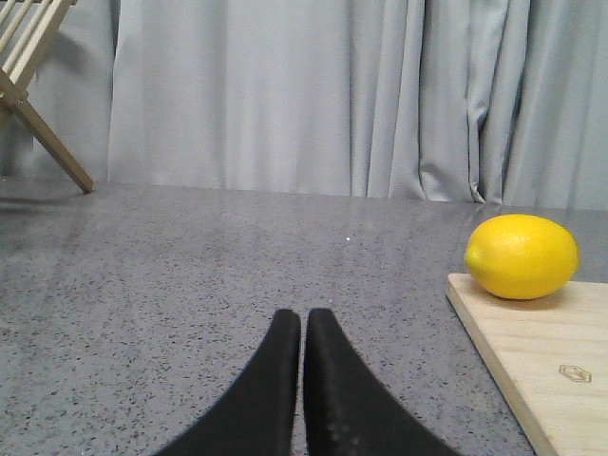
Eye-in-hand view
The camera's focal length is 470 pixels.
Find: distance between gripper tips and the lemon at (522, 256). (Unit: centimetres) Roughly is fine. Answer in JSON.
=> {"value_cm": 27}
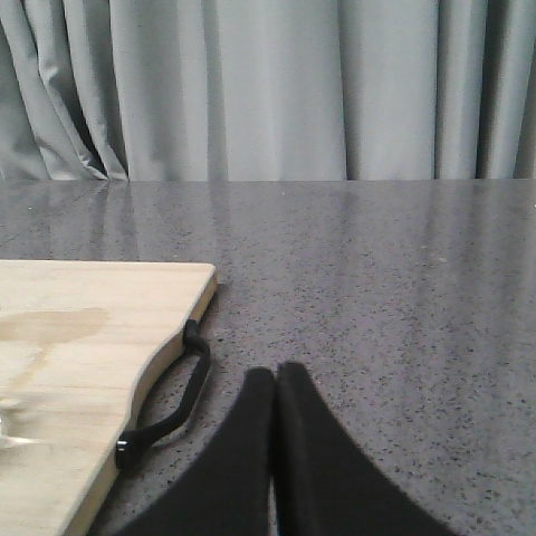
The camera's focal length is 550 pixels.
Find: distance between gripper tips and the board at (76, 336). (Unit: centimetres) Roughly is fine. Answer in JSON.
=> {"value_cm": 22}
